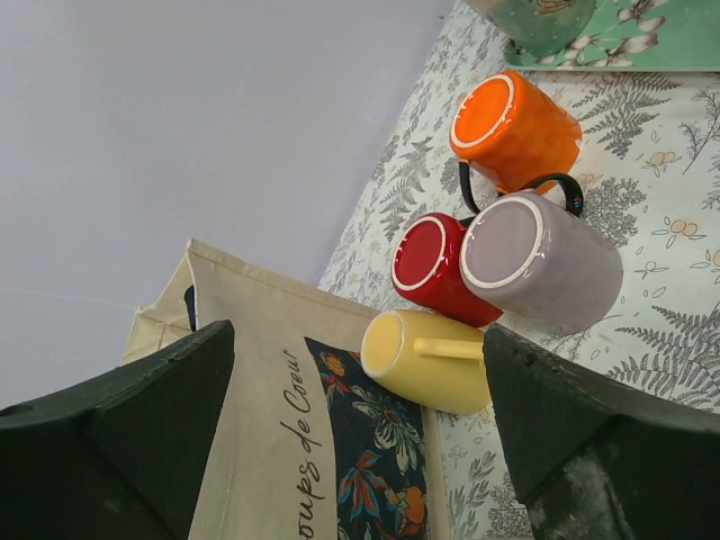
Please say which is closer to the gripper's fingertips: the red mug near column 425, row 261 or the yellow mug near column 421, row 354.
the yellow mug
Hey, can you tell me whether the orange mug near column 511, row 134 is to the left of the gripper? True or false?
false
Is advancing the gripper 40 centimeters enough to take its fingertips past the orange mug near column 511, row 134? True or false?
true
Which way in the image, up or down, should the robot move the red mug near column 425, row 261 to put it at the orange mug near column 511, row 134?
up
